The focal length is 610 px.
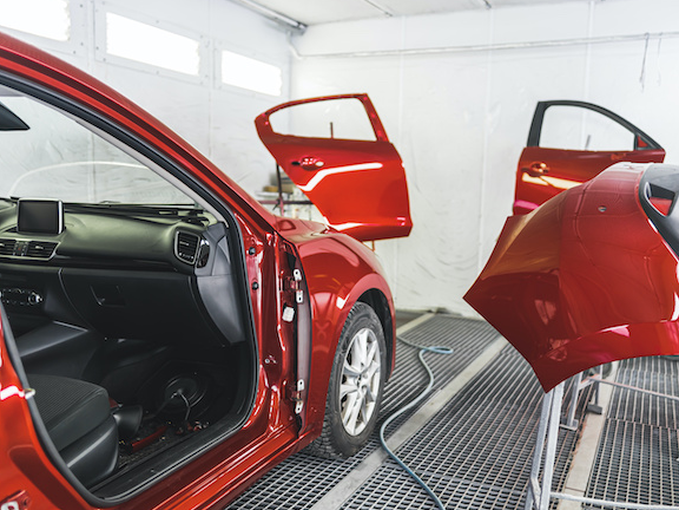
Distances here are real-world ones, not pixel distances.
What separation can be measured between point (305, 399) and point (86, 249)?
973mm

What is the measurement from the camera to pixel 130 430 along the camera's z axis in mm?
2203

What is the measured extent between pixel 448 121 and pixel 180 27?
8.40ft

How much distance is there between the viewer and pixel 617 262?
4.97 feet

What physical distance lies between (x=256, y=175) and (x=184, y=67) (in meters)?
1.25

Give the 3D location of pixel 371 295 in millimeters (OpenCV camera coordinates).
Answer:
(153, 190, 2854)

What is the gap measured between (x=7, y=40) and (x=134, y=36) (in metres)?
3.75

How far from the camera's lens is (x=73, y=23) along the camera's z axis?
4241 millimetres

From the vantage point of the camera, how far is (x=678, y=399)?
2.75 m

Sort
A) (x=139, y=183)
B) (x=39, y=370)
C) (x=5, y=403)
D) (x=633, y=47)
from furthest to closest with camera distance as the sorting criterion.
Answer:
1. (x=633, y=47)
2. (x=139, y=183)
3. (x=39, y=370)
4. (x=5, y=403)

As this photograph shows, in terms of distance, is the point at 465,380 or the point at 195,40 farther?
the point at 195,40

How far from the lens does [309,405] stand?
2.29 metres

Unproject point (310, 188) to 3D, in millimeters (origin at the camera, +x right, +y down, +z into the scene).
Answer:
(-178, -415, 3850)

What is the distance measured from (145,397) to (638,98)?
15.5 feet

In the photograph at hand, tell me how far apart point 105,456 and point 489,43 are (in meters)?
5.17

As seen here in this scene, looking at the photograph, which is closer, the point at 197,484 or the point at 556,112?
the point at 197,484

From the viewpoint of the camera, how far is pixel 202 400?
247cm

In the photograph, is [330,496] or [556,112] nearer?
[330,496]

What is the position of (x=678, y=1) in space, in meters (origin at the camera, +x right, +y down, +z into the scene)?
(2.80, -2.09, 4.98)

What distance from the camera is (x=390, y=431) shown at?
3.03 metres

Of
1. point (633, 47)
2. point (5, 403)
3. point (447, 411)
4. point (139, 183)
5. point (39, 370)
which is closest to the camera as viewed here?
point (5, 403)

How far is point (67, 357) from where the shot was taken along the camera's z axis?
2.37m

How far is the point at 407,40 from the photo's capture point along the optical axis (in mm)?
6058
